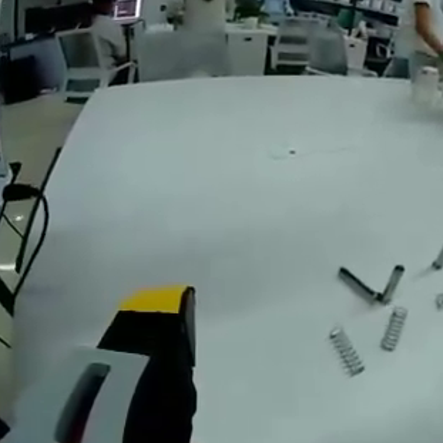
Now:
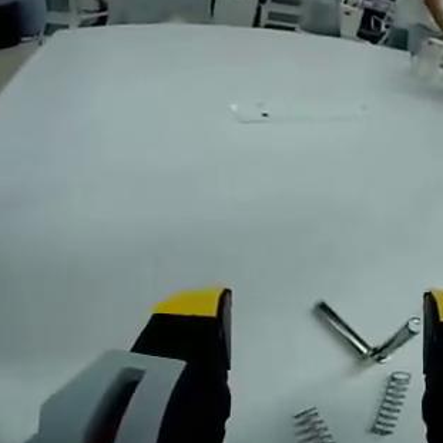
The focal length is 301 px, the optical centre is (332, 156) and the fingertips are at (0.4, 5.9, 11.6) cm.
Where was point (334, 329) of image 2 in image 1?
[351, 284]
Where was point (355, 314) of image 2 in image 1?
[366, 271]
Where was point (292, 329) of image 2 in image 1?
[324, 286]
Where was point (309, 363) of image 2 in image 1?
[335, 306]
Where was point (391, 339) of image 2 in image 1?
[388, 285]
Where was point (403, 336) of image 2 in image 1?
[395, 281]
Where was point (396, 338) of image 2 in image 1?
[391, 283]
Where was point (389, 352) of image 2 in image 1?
[390, 295]
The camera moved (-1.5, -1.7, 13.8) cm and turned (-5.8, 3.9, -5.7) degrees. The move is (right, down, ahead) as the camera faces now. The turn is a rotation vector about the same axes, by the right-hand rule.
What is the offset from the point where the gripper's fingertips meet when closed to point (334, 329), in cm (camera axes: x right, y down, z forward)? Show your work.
Match in image 1: (351, 284)
Lens distortion: too large to triangulate
Estimated depth ≈ 20.9 cm
Right of the camera ≈ 0.2 cm
Down from the camera ≈ 13.6 cm
Offset = (right, down, depth) - fingertips = (0.2, 13.6, 20.9) - (0.4, 5.9, 11.6) = (-0.2, 7.7, 9.3) cm
Is that point where the fingertips would close? no
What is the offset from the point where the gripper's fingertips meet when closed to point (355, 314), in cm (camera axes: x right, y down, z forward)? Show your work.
Match in image 1: (366, 271)
Lens distortion: large, but it has little effect on this depth
With the camera's turn undone = (366, 271) rotated by (5.8, -3.9, 5.7) degrees = (335, 239)
Parallax in y = 239 - 314 = -75 px
Pixels from centre = 239 - 156 = 83 px
Depth = (focal length · move down - pixels from centre · move ahead) / parallax = (301 · (-1.7) - 83 · 13.8) / (-75) = (-511.7 - 1145.4) / (-75) = -1657.1 / (-75) = 22.1 cm
Right of the camera ≈ 1.9 cm
Down from the camera ≈ 12.8 cm
Offset = (right, down, depth) - fingertips = (1.9, 12.8, 22.1) - (0.4, 5.9, 11.6) = (1.5, 6.9, 10.5) cm
Is that point where the fingertips would close? no
